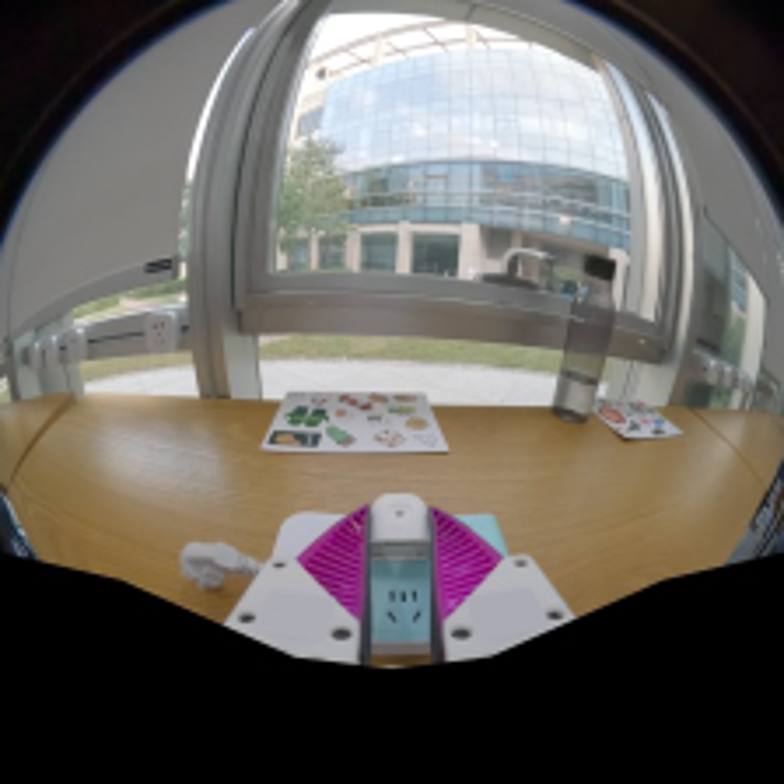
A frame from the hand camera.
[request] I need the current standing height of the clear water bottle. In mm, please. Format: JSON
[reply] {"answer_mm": 234}
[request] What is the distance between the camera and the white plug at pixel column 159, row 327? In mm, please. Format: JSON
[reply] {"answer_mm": 388}
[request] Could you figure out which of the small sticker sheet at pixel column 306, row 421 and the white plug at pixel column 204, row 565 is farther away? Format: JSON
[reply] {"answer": "small sticker sheet"}
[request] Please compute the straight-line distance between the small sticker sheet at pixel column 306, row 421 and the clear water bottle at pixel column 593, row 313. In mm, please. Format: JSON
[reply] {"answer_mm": 419}
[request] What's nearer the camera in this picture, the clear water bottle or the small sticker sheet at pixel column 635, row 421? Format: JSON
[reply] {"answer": "clear water bottle"}
